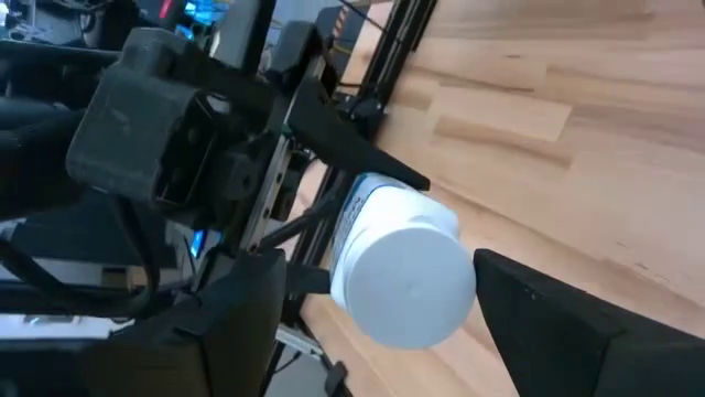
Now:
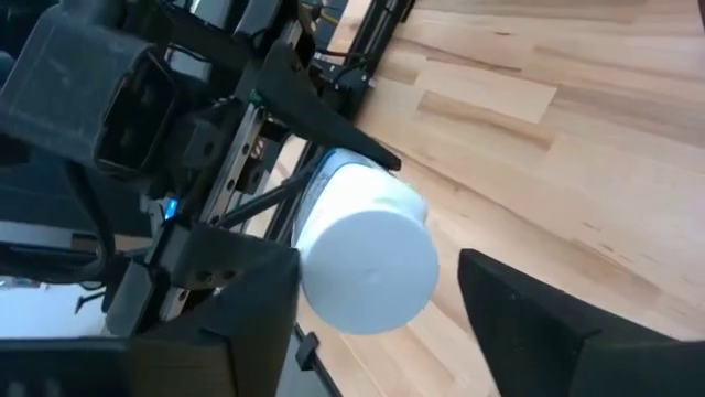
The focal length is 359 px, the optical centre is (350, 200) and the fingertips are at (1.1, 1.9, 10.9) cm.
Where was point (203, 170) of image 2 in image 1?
[241, 201]
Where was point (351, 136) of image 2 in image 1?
[382, 160]
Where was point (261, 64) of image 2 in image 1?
[291, 98]
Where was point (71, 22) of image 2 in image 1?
[129, 76]
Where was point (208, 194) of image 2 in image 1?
[246, 223]
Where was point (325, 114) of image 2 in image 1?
[355, 141]
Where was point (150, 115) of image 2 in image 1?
[193, 153]
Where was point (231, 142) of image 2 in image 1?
[266, 173]
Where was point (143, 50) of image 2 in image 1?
[193, 95]
